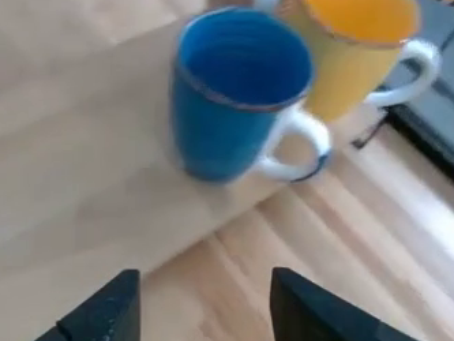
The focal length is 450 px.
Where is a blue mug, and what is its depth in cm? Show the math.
Pixel: (243, 75)
Opposite edges: (248, 8), (251, 168)
Apparent size = sqrt((251 - 248)^2 + (168 - 8)^2) = 160 px
Actual size: about 10.3 cm
Distance from the camera = focal length * actual size / apparent size = 450 * 10.3 / 160 = 29.0 cm
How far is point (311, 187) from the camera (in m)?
0.409
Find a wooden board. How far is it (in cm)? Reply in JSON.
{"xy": [30, 197], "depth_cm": 32.6}
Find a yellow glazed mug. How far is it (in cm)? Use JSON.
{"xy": [352, 14], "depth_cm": 33.2}
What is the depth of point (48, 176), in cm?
33.6
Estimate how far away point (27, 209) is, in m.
0.321
